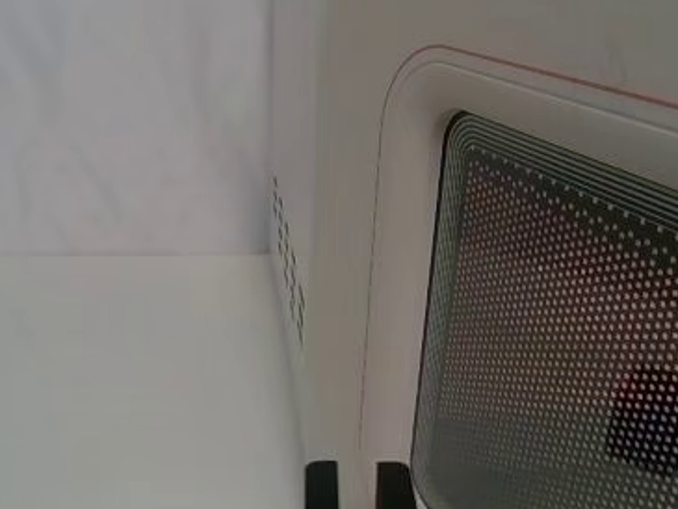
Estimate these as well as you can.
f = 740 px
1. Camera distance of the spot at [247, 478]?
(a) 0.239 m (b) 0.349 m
b
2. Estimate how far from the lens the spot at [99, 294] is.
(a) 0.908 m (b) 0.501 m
b
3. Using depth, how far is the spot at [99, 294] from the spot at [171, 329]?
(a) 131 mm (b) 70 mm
b
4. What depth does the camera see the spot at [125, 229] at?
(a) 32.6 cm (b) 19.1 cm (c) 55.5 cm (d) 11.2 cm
c
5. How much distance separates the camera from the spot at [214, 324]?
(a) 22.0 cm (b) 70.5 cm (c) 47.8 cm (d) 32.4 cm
c
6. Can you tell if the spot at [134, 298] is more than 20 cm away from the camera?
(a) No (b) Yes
b
